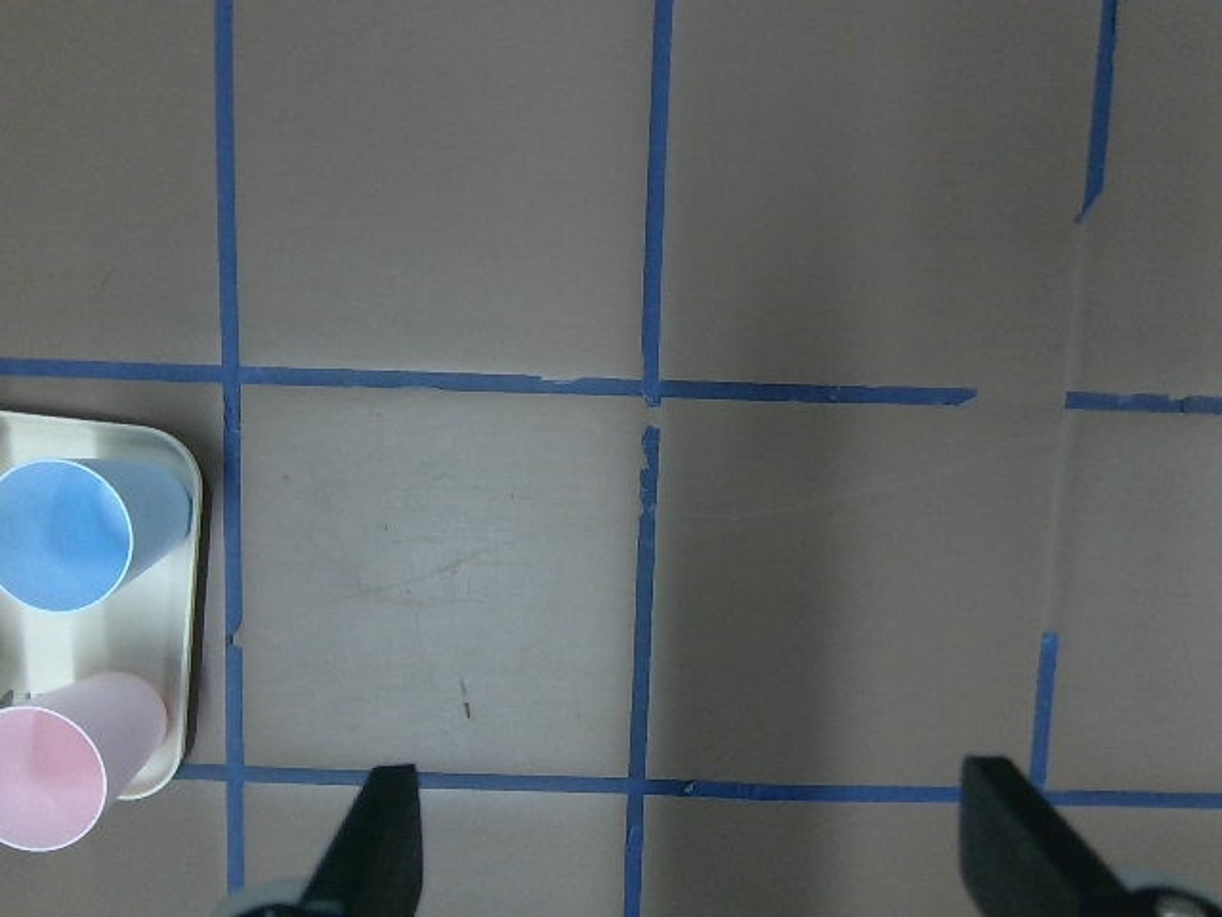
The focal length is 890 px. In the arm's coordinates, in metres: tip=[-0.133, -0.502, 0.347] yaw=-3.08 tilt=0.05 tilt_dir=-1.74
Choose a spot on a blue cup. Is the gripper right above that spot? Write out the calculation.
Blue cup: at (67, 537)
Going straight down, the gripper lands at: (636, 518)
Error right in the image: about -0.310 m
Error up in the image: about 0.000 m
Image right, in the arm's axes = (cos(yaw), sin(yaw)) = (cos(-3.08), sin(-3.08)) = (-0.998, -0.062)
Image up, in the arm's axes = (-sin(yaw), cos(yaw)) = (0.062, -0.998)
Move = error right * image right + error up * image up = -0.310 * (-0.998, -0.062) + 0.000 * (0.062, -0.998) = (0.309, 0.019) m
Target = tip + move = (-0.133, -0.502) + (0.309, 0.019) = (0.176, -0.483) m
Distance to move = sqrt(0.309^2 + 0.019^2) = 0.310 m
Lined up (within 0.02 m)? 0.310 >= 0.02, so no
